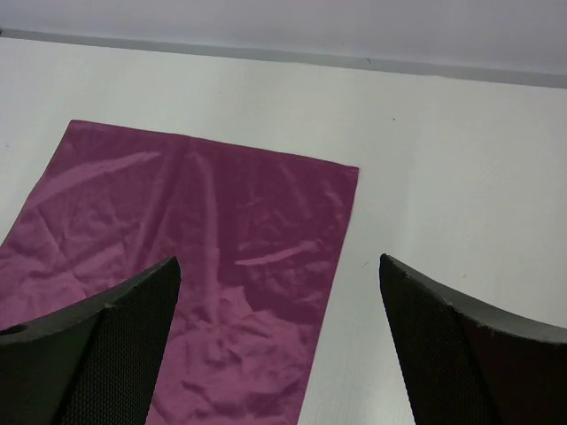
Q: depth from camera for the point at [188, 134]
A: 52.2 centimetres
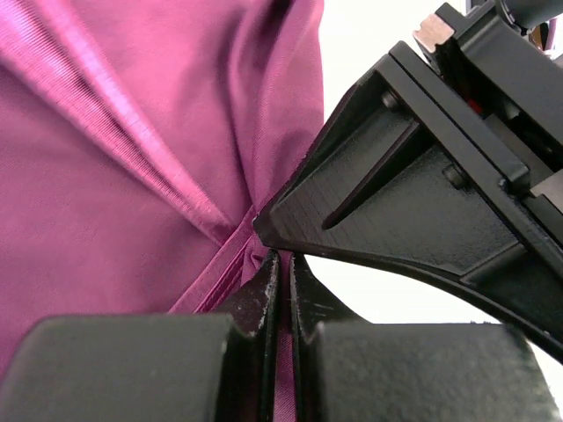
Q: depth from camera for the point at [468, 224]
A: 8.7 centimetres
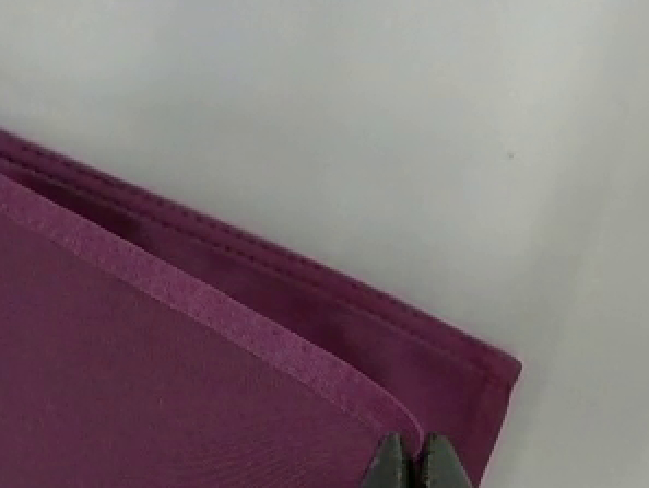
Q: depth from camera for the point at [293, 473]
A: 24.3 centimetres
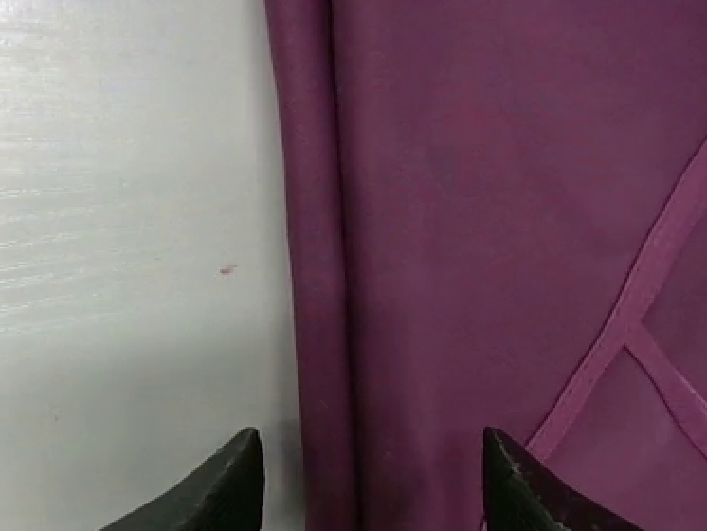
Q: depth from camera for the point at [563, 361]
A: 18.5 centimetres
